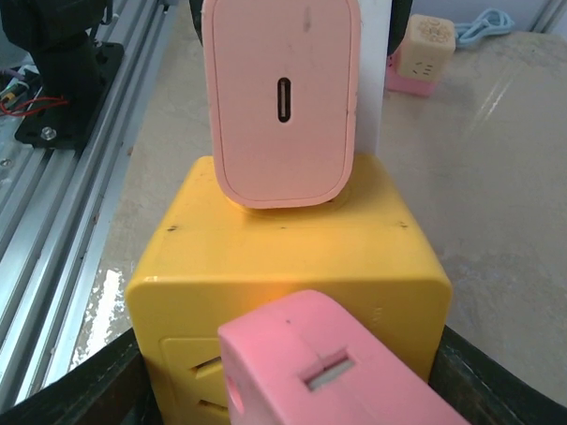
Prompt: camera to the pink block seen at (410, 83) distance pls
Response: 19.5 in

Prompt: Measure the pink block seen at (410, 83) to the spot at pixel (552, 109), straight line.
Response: 8.9 in

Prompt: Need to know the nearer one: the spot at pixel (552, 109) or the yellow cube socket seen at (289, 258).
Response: the yellow cube socket seen at (289, 258)

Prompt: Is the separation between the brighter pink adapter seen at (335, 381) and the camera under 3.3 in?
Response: yes

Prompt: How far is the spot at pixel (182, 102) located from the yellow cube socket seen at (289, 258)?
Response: 17.1 in

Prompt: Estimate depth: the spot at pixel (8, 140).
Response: 15.3 in

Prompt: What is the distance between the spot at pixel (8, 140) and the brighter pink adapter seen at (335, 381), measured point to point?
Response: 18.2 in

